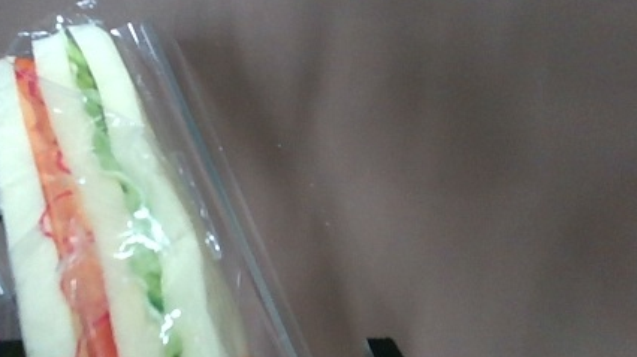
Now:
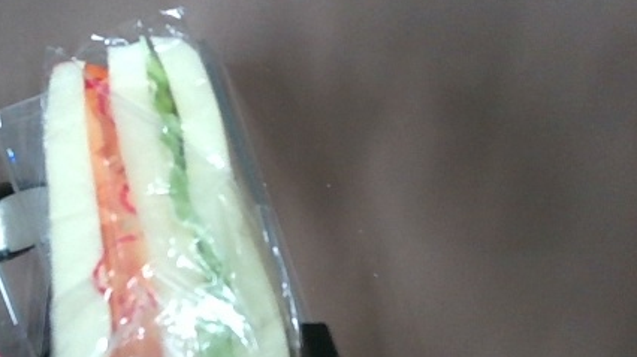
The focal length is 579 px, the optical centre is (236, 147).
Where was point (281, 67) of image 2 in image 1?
[229, 41]
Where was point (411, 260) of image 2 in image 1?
[358, 208]
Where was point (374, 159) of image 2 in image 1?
[318, 119]
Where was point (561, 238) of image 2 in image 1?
[488, 179]
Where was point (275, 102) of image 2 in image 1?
[226, 72]
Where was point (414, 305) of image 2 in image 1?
[363, 248]
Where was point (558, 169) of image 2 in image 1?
[482, 117]
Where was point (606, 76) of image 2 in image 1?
[520, 32]
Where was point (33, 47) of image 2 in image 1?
out of view
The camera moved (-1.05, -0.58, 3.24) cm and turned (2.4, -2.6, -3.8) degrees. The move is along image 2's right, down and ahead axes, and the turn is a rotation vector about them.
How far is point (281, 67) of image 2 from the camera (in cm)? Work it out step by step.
In image 1: (229, 41)
Lens distortion: small
Corrected for the turn = (229, 41) rotated by (-2.4, 2.6, 3.8) degrees = (261, 66)
Disparity in x = 261 - 281 = -20 px
Pixels from centre = 261 - 236 = 25 px
Depth = (focal length * move right - pixels from centre * move ahead) / disparity = (579 * (-1.05) - 25 * 3.24) / (-20) = (-607.95 - 81) / (-20) = -688.95 / (-20) = 34.4 cm
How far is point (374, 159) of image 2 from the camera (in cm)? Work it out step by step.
In image 1: (318, 119)
Lens distortion: small
Corrected for the turn = (318, 119) rotated by (-2.4, 2.6, 3.8) degrees = (346, 150)
Disparity in x = 346 - 374 = -28 px
Pixels from centre = 346 - 236 = 110 px
Depth = (focal length * move right - pixels from centre * move ahead) / disparity = (579 * (-1.05) - 110 * 3.24) / (-28) = (-607.95 - 356.4) / (-28) = -964.35 / (-28) = 34.4 cm
